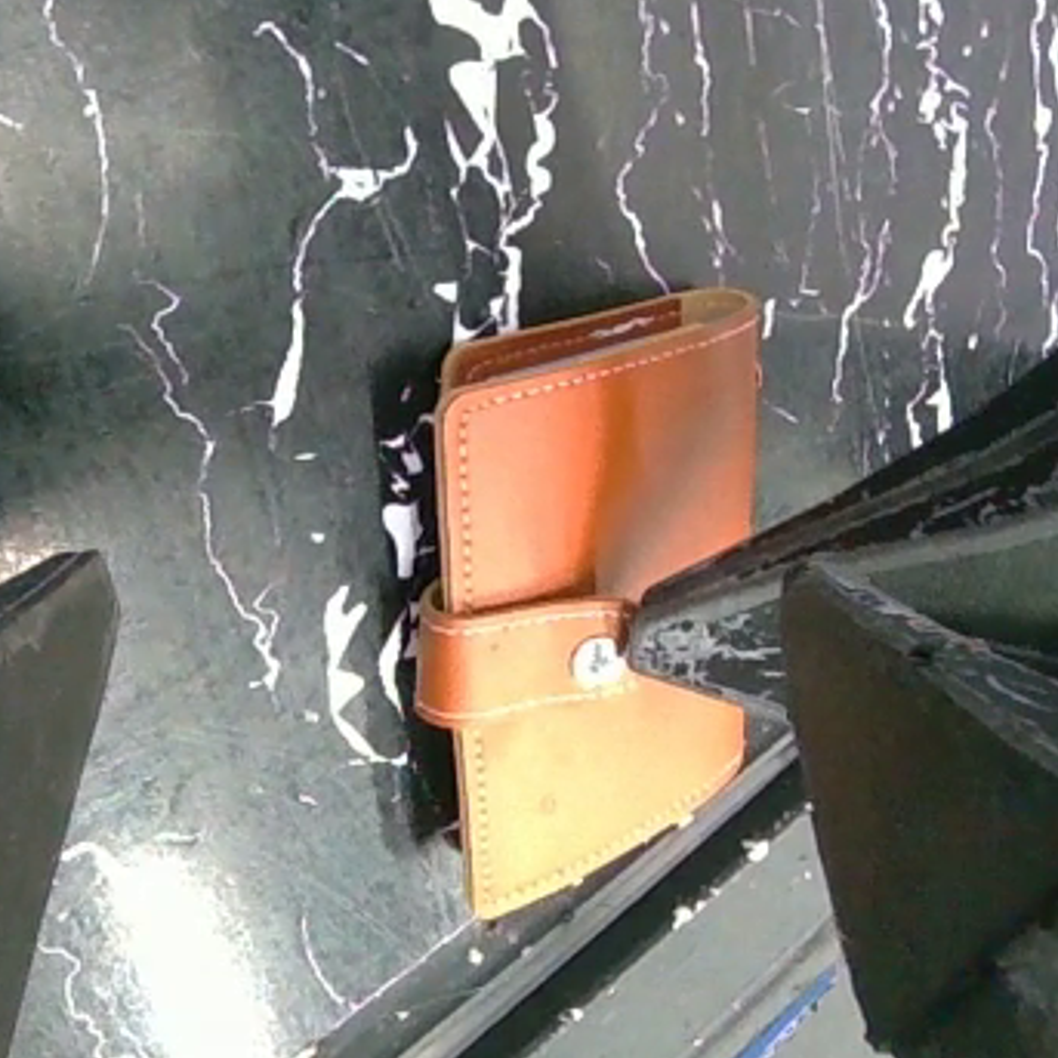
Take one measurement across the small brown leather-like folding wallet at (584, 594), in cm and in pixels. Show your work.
Actual size ≈ 10.8 cm
Edge pixels: (572, 884), (597, 317)
Apparent size = √((597 − 572)² + (884 − 317)²) = 568 px
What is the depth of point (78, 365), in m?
0.17
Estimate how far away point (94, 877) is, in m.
0.18
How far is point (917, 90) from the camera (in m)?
0.27
